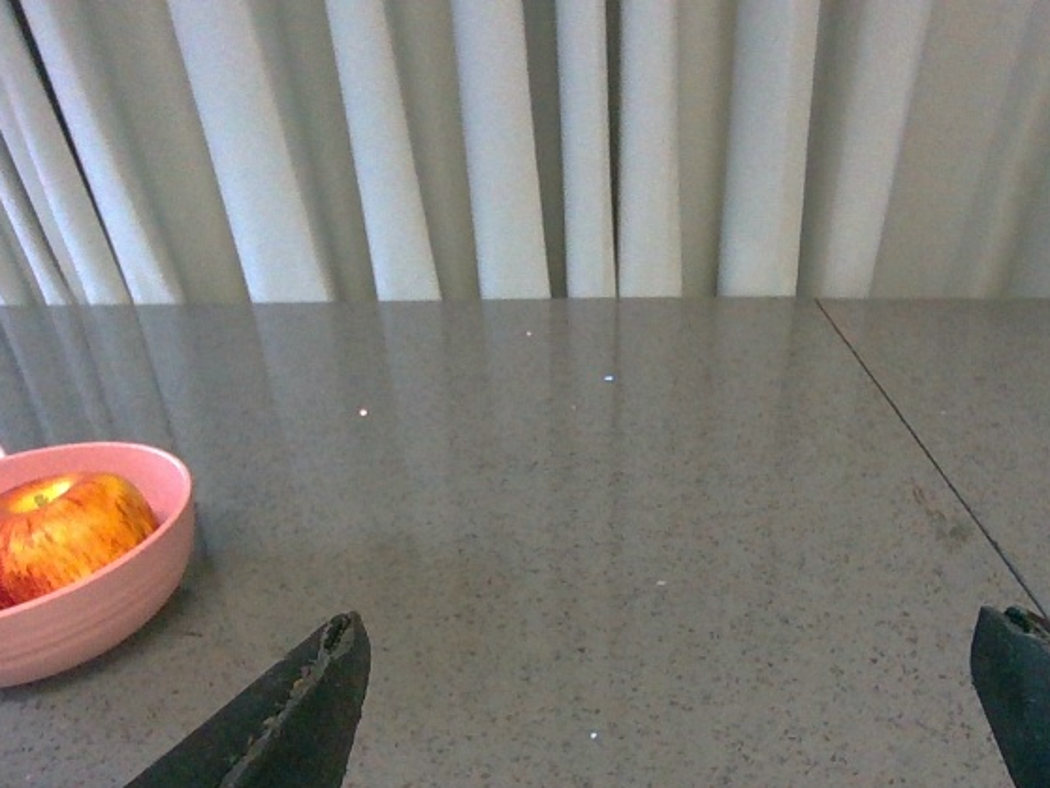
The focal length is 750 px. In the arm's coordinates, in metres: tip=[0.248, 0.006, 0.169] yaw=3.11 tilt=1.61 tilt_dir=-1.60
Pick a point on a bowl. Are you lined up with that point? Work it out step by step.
Bowl: at (98, 583)
Spot straight below the gripper: below the image
Error right in the image ≈ -0.197 m
Error up in the image ≈ 0.148 m
Image right, in the arm's axes = (cos(yaw), sin(yaw)) = (cos(3.11), sin(3.11)) = (-1.000, 0.032)
Image up, in the arm's axes = (-sin(yaw), cos(yaw)) = (-0.032, -1.000)
Move = error right × image right + error up × image up = -0.197 × (-1.000, 0.032) + 0.148 × (-0.032, -1.000) = (0.192, -0.154) m
Target = tip + move = (0.248, 0.006) + (0.192, -0.154) = (0.440, -0.148) m
Distance to move = √(0.192² + (-0.154)²) = 0.246 m
Lined up (within 0.02 m)? 0.246 ≥ 0.02, so no
